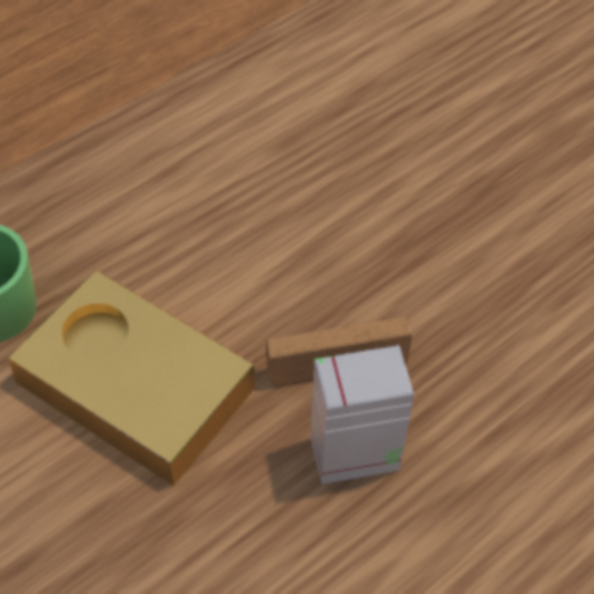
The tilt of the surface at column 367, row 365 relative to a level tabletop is 0°.
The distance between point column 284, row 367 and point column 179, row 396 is 2 inches.
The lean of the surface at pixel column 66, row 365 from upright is 90°.
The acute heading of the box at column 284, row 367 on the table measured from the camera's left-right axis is 12°.
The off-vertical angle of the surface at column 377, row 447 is 0°.
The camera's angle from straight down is 36°.
